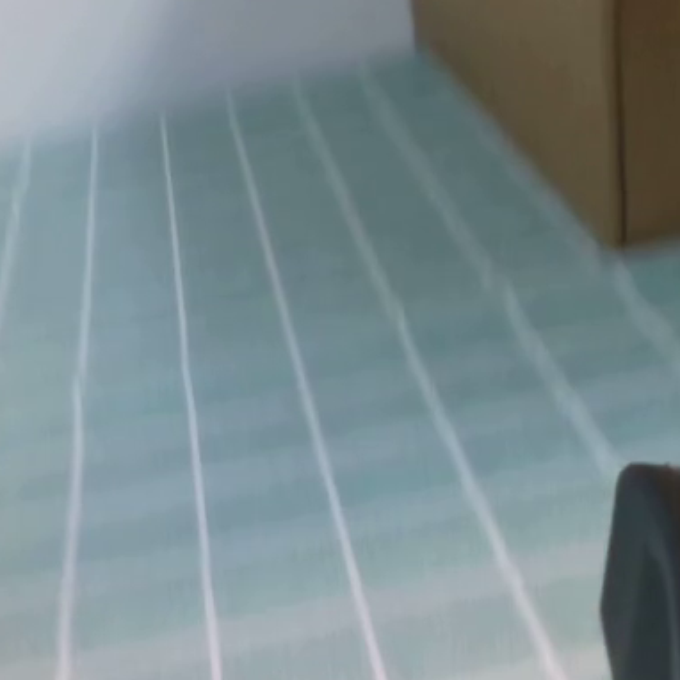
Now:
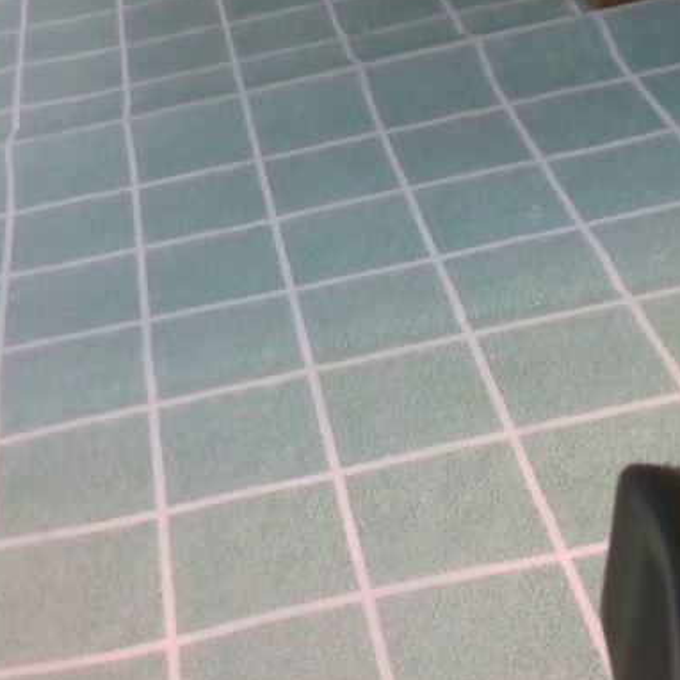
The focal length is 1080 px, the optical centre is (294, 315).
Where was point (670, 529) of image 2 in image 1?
on the gripper
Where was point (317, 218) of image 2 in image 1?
[361, 450]
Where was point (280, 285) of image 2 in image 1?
[328, 517]
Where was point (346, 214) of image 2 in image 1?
[388, 446]
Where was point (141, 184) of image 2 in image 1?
[197, 417]
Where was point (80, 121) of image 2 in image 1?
[141, 357]
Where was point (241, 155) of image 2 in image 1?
[289, 389]
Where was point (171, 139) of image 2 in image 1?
[225, 373]
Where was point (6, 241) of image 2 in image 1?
[73, 474]
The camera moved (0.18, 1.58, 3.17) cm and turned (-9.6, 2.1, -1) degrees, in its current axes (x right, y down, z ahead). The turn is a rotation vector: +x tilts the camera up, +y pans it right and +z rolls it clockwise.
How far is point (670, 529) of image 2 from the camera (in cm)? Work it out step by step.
In image 1: it moves with the camera, so can't triangulate
Depth ≈ 9.9 cm
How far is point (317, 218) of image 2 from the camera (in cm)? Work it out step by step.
In image 1: (361, 450)
Lens distortion: small
With the camera's turn undone = (361, 450) rotated by (9.6, -2.1, 1) degrees = (320, 269)
Parallax in y = 269 - 218 = 51 px
Pixels from centre = 269 - 315 = -46 px
Depth = (focal length × move down - pixels from centre × move ahead) / parallax = (1080 × 1.58 - (-46) × 3.17) / 51 = (1706.4 - (-145.82)) / 51 = 1852.22 / 51 = 36.3 cm
